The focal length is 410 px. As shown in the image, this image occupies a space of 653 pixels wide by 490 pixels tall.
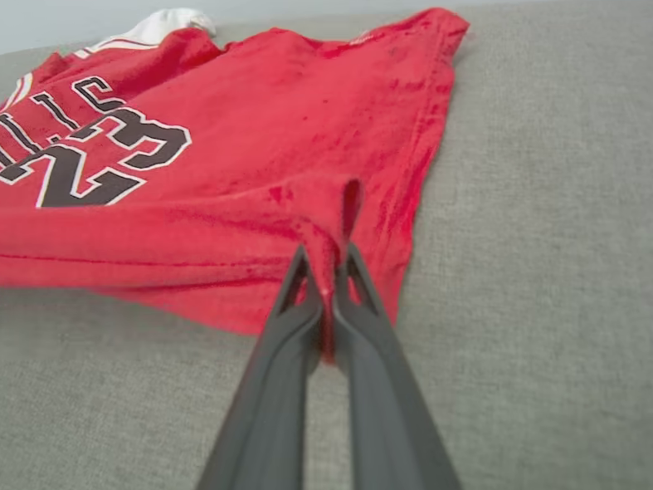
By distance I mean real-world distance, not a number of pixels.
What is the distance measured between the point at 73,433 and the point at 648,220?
0.934 feet

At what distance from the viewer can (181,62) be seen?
346mm

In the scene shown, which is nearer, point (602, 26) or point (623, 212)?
point (623, 212)

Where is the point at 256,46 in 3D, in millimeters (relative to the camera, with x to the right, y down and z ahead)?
(-57, -163, 326)

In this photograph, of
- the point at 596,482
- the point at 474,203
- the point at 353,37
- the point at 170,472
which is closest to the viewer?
the point at 596,482

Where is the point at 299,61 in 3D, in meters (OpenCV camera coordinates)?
(-0.021, -0.143, 0.310)

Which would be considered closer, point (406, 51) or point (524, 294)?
point (524, 294)

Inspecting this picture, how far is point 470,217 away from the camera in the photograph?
203 millimetres

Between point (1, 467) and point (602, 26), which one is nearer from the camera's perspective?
point (1, 467)

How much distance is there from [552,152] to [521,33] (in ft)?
0.445

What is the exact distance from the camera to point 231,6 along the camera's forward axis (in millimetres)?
580

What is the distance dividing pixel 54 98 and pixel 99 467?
273 millimetres

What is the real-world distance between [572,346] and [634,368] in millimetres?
22

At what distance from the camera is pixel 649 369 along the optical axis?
154 millimetres

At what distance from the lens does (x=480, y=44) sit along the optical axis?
0.294 metres

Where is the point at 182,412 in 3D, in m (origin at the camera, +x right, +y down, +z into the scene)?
(-0.064, 0.074, 0.181)

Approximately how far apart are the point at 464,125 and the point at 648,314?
135 millimetres

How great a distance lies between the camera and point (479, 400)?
160 mm

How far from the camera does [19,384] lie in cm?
20.7

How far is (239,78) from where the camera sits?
30.2 cm

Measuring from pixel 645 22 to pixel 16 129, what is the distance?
1.519 ft

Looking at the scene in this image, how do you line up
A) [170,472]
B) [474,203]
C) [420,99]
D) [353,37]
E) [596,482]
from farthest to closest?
[353,37]
[420,99]
[474,203]
[170,472]
[596,482]

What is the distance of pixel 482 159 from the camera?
222 millimetres
